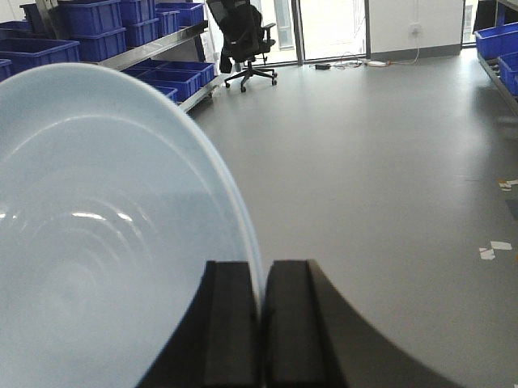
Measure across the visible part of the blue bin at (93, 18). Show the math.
Real size ≈ 35.4 cm
Edges: (62, 18), (121, 18)
Size in pixels = 121 - 62 = 59 px
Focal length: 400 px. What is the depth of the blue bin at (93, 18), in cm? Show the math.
Depth = focal length · real size / size in pixels = 400 · 35.4 / 59 = 240.0 cm
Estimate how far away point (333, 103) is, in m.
3.45
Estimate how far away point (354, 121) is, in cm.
298.6
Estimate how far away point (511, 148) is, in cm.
221.8
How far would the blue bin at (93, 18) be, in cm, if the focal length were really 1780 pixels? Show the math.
Depth = focal length · real size / size in pixels = 1780 · 35.4 / 59 = 1068.0 cm
